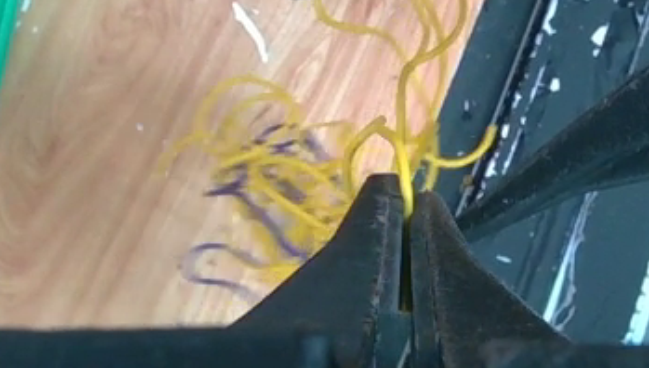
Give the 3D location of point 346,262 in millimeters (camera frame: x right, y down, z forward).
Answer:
(3, 10, 103)

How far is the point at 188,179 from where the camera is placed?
408 mm

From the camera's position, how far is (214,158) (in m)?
0.411

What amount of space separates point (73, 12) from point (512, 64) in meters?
0.237

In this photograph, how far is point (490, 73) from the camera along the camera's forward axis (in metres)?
0.450

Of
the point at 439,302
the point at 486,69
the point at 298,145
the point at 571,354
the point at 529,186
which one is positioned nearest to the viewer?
the point at 571,354

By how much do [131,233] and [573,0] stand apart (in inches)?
11.02

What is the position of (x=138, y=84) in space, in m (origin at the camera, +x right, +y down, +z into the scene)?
(-0.090, -0.050, 0.403)

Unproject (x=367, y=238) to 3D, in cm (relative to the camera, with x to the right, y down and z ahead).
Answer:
(0.6, 0.7, 11.2)

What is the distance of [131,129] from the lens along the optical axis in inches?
15.82

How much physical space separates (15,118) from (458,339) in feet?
1.152

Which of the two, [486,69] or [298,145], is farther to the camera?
[486,69]

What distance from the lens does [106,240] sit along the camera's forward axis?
1.311 ft

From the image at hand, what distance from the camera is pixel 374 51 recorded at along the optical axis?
1.412ft

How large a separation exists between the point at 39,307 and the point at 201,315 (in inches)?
2.90

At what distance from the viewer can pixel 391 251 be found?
0.110 metres

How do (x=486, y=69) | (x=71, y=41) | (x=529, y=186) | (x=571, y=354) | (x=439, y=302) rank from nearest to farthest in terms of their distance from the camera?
(x=571, y=354) < (x=439, y=302) < (x=529, y=186) < (x=71, y=41) < (x=486, y=69)

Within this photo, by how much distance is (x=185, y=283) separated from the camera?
40.8 centimetres

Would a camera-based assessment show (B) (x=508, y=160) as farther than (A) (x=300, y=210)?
Yes

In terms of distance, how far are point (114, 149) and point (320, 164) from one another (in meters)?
0.102

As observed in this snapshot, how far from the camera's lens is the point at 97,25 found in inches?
15.66

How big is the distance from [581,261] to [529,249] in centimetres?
3.3

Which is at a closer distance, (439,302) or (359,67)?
(439,302)
